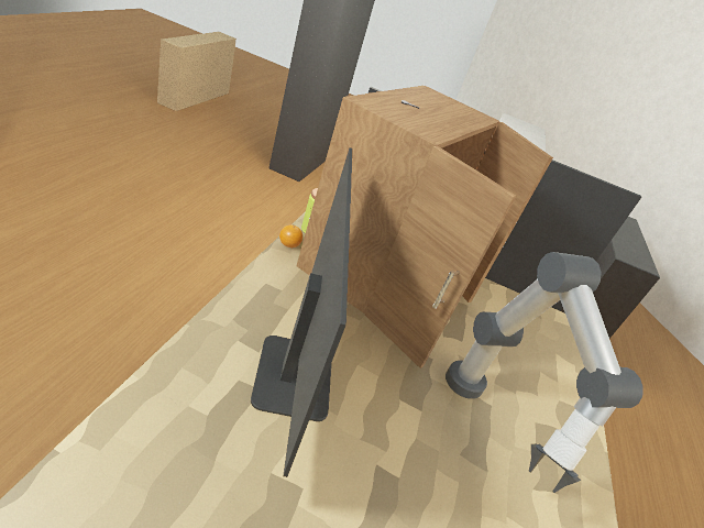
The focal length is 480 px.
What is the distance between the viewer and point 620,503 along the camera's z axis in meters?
2.139

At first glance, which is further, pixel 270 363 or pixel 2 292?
pixel 2 292

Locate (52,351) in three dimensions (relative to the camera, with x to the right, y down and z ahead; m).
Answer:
(-1.198, 0.350, 1.931)

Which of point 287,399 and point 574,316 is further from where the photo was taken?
point 287,399

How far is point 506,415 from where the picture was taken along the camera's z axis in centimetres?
120.9

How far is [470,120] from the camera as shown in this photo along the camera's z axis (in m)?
1.328

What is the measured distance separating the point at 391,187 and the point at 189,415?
26.57 inches

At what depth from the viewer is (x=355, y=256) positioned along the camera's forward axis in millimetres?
1309

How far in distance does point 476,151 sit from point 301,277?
654mm

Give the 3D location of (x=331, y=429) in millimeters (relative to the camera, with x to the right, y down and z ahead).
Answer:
(-43, 352, 1029)

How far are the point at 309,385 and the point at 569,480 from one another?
55.2 cm

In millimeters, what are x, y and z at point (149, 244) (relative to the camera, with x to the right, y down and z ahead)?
(-1099, -104, 2617)

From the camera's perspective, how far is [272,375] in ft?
3.559

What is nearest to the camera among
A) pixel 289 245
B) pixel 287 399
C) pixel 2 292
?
pixel 287 399

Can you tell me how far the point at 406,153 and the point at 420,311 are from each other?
0.387 m

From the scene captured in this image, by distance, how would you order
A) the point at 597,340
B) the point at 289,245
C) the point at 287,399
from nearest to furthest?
the point at 597,340 → the point at 287,399 → the point at 289,245

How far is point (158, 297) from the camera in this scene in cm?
232.9

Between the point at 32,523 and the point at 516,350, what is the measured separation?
1.204m

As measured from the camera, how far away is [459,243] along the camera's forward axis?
1.077 meters

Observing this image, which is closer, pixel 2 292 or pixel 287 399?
pixel 287 399

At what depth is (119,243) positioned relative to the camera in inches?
100.61

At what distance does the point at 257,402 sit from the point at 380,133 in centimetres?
66.5

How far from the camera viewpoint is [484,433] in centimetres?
114.0
